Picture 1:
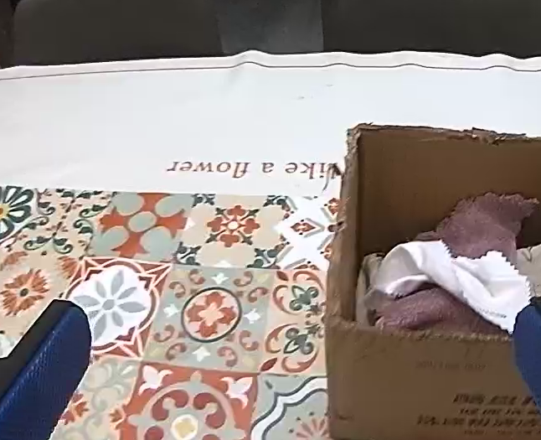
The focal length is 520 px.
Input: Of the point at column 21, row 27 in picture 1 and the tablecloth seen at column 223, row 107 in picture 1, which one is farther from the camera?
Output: the point at column 21, row 27 in picture 1
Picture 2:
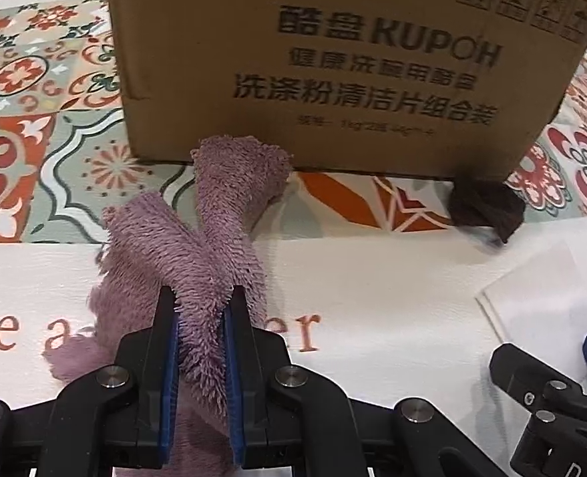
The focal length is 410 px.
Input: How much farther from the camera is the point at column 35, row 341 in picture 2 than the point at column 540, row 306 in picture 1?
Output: 4.2 centimeters
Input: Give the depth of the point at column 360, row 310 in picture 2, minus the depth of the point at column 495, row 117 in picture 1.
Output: -38.0 centimeters
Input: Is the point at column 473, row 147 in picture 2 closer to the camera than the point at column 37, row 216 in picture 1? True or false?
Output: true
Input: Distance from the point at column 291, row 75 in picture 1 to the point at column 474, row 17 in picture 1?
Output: around 29.1 centimeters
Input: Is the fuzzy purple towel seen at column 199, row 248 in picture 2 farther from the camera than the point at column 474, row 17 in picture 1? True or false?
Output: false
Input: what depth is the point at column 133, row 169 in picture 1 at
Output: around 55.8 centimeters
